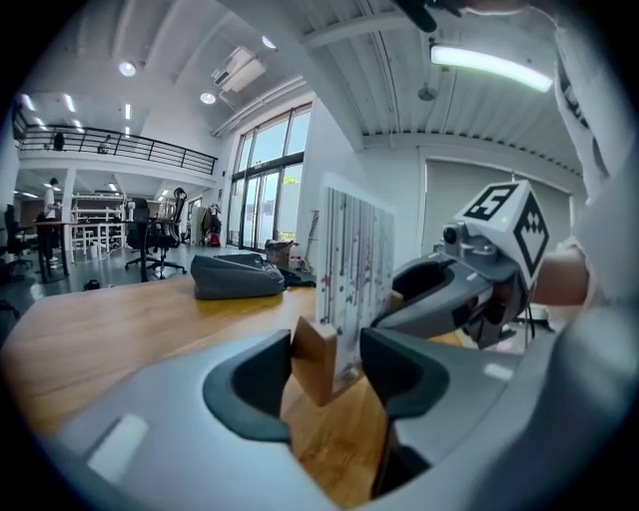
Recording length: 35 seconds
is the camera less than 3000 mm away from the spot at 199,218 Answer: No.
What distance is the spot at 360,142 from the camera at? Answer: About 2194 mm.
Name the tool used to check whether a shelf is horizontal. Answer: A spirit level
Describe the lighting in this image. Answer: The room is brightly lit by daylight from tall windows and by ceiling lights.
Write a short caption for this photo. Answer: Gripper workspace in a bright, high-ceilinged room
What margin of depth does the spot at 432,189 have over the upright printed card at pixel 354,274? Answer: About 1963 mm.
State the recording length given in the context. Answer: The recording length is 35 seconds.
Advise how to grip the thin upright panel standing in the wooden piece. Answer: Gently, by its edges
